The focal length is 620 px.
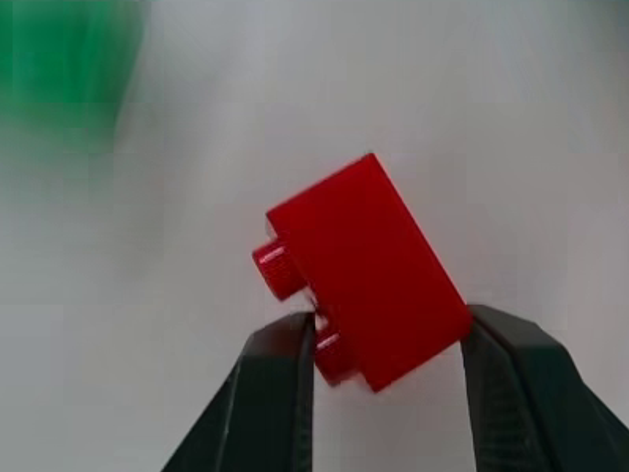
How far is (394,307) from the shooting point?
89mm

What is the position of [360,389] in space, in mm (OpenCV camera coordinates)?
(7, 25, 100)

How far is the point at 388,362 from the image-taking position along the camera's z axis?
0.09 metres

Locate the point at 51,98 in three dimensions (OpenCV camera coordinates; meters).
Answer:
(-0.047, -0.025, 0.118)

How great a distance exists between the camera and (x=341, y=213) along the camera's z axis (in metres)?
0.09

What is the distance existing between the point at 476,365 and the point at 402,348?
0.01m

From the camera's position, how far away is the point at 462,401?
3.91 inches

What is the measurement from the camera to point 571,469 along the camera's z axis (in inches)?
2.30

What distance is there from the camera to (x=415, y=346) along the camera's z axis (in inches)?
3.48

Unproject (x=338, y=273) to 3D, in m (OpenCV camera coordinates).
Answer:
(0.004, 0.005, 0.090)

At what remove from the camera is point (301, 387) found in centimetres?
7.4

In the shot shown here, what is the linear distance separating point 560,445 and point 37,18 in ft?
0.37

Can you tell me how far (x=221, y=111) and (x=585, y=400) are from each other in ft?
0.28

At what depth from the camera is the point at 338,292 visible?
0.293 ft

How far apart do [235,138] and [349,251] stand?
0.138 ft

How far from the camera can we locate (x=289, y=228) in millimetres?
91

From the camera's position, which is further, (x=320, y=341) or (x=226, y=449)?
(x=320, y=341)
